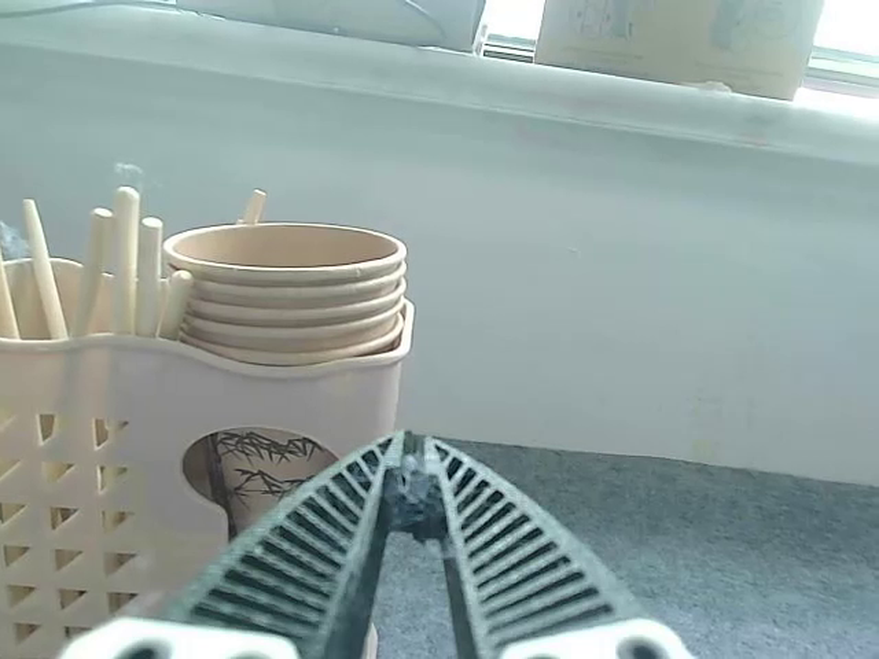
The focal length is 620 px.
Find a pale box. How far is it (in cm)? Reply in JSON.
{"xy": [673, 33], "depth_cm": 40.6}
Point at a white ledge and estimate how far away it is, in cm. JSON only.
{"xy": [646, 116], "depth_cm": 39.7}
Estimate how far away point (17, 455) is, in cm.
18.1
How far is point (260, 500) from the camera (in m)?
0.193
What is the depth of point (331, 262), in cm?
22.8
